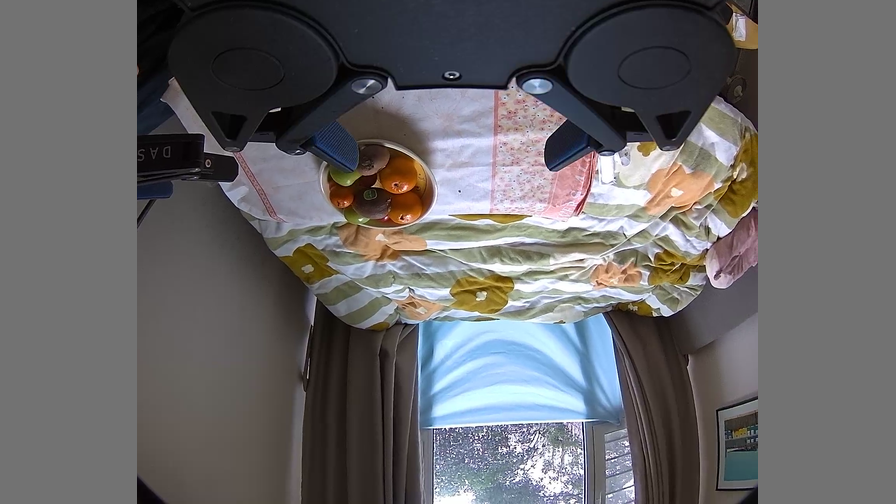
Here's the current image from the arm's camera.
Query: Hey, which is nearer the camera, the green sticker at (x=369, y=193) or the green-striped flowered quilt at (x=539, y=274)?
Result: The green sticker
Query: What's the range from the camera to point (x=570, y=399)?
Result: 133.8 centimeters
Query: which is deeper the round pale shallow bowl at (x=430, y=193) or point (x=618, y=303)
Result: Point (x=618, y=303)
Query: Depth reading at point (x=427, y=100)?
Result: 36.7 centimeters
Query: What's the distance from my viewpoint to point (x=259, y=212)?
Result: 52.8 centimeters
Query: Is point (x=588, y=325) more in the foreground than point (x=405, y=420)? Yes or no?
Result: No
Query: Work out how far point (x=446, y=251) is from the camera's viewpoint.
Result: 97.5 centimeters
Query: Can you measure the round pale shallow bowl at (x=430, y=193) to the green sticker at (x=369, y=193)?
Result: 10.1 centimeters
